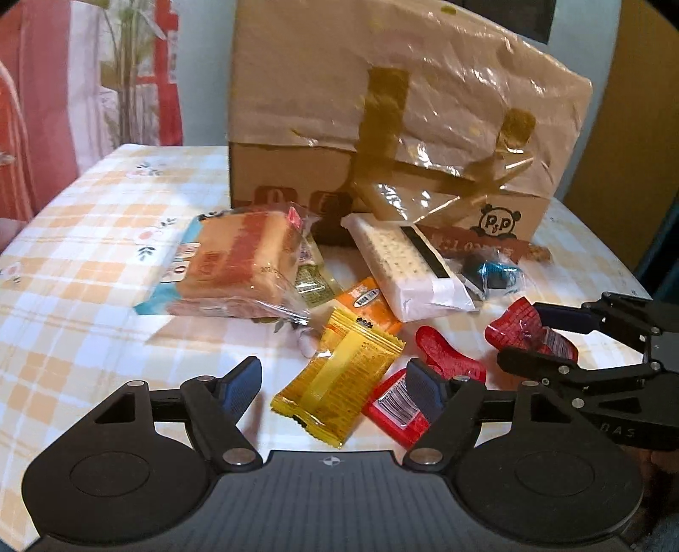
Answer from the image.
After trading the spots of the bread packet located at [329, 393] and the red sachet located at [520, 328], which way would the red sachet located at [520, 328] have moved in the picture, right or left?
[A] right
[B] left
B

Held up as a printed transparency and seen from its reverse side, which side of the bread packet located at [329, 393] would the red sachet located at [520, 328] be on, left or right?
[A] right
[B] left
B

